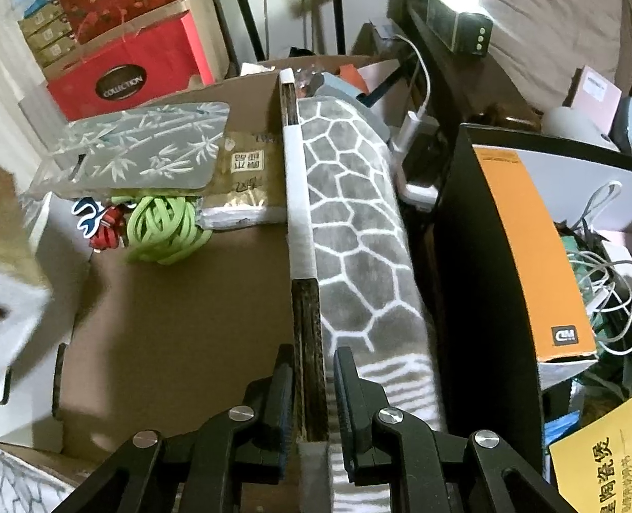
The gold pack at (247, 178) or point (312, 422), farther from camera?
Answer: gold pack at (247, 178)
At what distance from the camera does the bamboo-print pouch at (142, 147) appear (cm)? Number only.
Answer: 17.6
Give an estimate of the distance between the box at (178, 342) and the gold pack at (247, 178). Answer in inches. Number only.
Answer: 4.0
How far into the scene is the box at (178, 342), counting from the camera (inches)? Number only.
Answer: 6.3
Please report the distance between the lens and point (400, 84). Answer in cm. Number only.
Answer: 55.3
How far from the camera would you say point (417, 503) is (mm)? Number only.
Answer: 44
